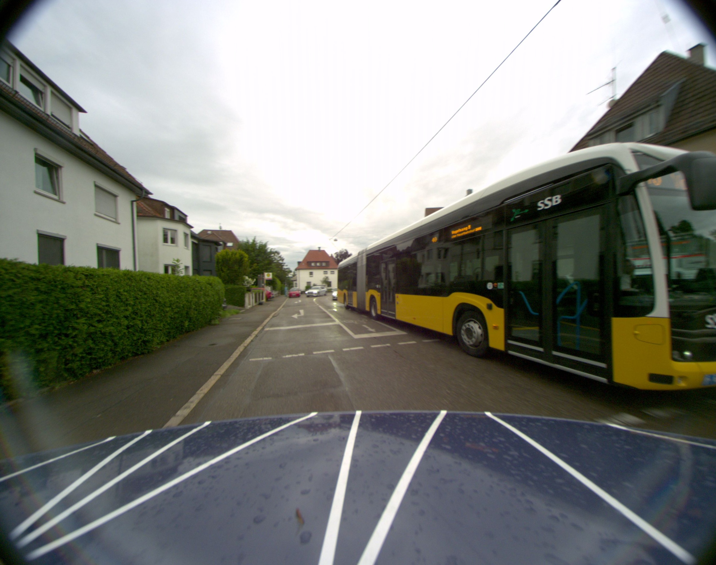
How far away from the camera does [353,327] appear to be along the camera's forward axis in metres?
9.93

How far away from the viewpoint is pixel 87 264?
1102cm

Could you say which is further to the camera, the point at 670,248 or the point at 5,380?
the point at 670,248

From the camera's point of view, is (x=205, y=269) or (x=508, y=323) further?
(x=205, y=269)

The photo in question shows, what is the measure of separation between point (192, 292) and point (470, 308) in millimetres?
8567

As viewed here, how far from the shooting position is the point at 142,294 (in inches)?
227

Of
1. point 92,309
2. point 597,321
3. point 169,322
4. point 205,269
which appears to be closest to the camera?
point 597,321

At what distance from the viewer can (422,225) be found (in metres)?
6.74

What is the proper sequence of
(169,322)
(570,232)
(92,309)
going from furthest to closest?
(169,322) → (92,309) → (570,232)

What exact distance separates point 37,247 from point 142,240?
1300 centimetres

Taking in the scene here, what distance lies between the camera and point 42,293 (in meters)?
3.67

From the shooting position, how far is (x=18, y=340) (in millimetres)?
3348

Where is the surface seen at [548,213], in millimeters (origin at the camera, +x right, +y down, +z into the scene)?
(2610, -984, 3466)

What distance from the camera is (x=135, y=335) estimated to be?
5.60 m

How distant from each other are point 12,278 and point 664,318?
8.39 m

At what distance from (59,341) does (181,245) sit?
2157 cm

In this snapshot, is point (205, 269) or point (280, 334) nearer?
point (280, 334)

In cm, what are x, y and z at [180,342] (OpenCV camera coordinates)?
(-560, 179, 787)

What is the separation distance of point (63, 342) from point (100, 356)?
34.6 inches

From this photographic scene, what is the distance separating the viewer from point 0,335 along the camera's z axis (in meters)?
3.15

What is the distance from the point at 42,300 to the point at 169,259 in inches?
830

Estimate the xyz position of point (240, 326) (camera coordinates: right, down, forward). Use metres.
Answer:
(-5.14, 1.79, 10.88)

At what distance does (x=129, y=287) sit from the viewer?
539 centimetres
